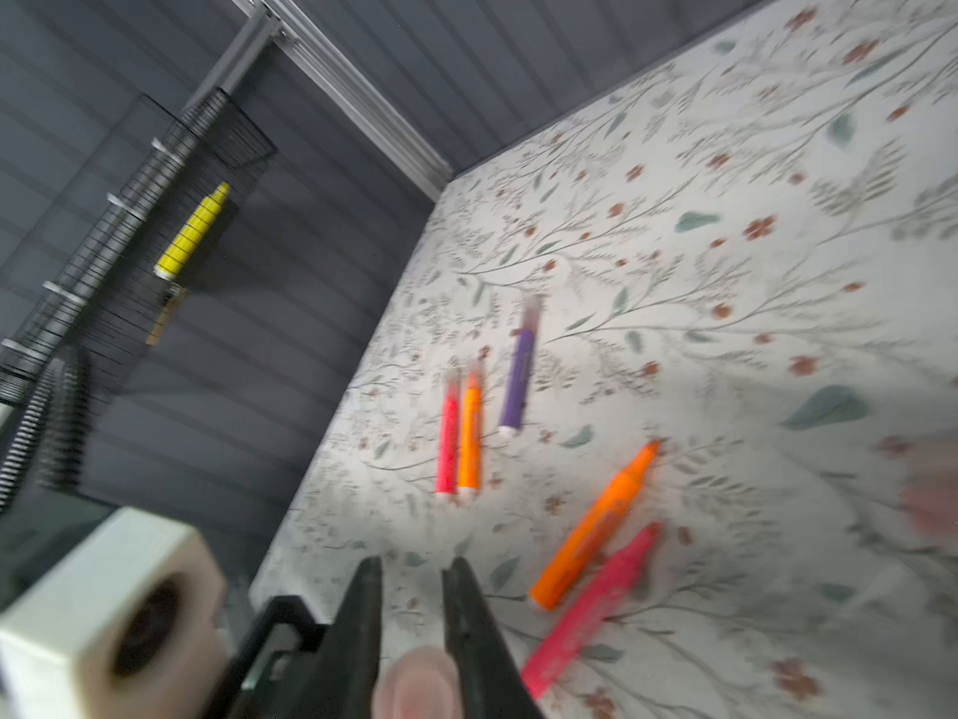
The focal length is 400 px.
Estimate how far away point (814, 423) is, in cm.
19.7
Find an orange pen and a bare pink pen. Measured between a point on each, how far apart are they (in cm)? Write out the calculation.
Orange pen: at (594, 530), depth ≈ 24.3 cm
Bare pink pen: at (622, 570), depth ≈ 22.1 cm
Offset across the image ≈ 1.3 cm
Depth offset = 24.3 - 22.1 = 2.2 cm
Distance = √(offset across the image² + depth offset²) = √(1.3² + 2.2²) = 2.6 cm
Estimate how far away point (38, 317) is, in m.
0.481
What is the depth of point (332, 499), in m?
0.525
